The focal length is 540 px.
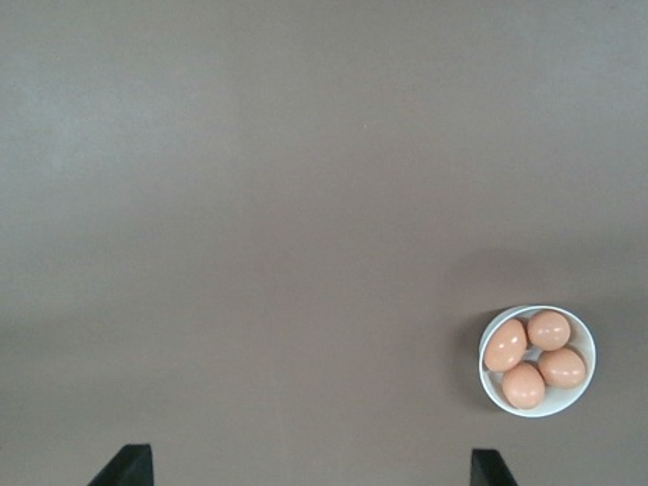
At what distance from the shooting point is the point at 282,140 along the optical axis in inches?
21.50

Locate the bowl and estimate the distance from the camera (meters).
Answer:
(492, 379), 0.571 meters

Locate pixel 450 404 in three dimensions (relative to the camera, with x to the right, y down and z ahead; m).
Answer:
(0.140, 0.179, 0.585)

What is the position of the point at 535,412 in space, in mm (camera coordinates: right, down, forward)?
(221, 177, 544)

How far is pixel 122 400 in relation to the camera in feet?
1.949

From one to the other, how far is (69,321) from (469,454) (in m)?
0.462

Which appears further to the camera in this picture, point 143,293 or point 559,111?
point 143,293

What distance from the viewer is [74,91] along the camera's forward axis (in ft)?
1.788

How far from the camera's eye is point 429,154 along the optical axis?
1.784ft

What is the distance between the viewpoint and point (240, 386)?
0.588 meters

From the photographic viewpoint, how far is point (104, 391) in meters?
0.593

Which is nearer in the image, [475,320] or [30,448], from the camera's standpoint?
[475,320]

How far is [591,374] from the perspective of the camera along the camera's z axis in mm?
572

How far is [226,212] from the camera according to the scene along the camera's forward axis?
559 mm

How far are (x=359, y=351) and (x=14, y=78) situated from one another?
439 millimetres

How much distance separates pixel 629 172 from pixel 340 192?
29.8 cm

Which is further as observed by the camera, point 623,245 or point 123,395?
point 123,395

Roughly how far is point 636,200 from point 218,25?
1.495 feet
